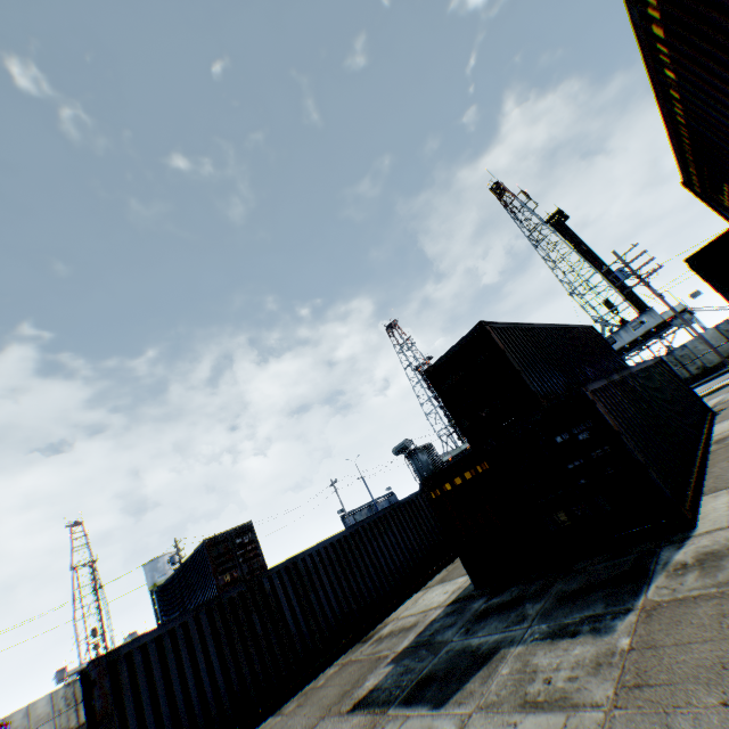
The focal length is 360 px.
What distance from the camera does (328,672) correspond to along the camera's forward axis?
31.7 ft

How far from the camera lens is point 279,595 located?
10586mm

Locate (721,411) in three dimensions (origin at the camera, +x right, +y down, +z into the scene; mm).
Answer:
(14305, 1894, 14602)

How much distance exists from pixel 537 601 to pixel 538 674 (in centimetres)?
240

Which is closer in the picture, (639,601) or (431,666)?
(639,601)

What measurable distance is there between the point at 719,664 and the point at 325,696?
779cm

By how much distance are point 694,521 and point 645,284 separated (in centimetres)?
2046

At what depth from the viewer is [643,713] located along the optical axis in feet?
11.2

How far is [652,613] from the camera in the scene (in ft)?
15.6

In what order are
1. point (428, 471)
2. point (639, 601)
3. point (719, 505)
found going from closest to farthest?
1. point (639, 601)
2. point (719, 505)
3. point (428, 471)

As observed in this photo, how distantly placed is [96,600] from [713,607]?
352 feet

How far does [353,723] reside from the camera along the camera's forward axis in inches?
245

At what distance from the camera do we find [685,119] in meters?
5.54

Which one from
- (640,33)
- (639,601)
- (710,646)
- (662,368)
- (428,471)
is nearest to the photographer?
(710,646)

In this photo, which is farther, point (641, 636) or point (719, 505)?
point (719, 505)

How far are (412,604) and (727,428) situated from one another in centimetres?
1148

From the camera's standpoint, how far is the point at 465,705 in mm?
5012

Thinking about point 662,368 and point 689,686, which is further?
point 662,368

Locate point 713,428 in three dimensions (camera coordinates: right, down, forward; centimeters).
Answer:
(1205, 222, 1258)

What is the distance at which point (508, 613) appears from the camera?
7.14m

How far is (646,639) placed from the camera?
14.2ft

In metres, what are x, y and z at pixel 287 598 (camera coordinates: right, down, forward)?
(-2.25, 6.85, 10.66)

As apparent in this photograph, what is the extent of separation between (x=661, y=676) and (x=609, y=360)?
1591cm
